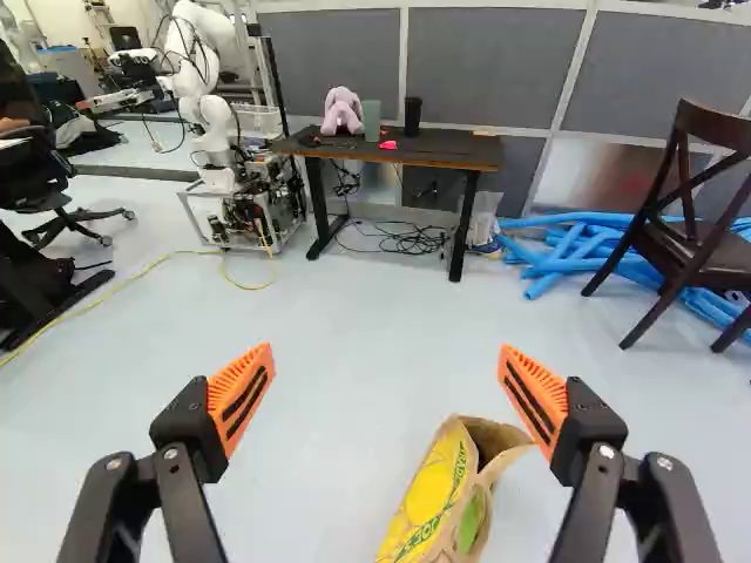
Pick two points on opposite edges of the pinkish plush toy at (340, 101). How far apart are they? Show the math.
Actual size ≈ 19.9 cm
Edge pixels: (340, 86), (341, 125)
Size in pixels = √((341 - 340)² + (125 - 86)²) = 39 px
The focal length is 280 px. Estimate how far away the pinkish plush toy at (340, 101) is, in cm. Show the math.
Depth = focal length × actual size / size in pixels = 280 × 19.9 / 39 = 142.9 cm
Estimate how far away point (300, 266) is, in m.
1.664
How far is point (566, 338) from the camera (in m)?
1.265
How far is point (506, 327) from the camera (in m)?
1.315
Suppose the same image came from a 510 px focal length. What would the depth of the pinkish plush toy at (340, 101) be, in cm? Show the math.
Depth = focal length × actual size / size in pixels = 510 × 19.9 / 39 = 260.2 cm
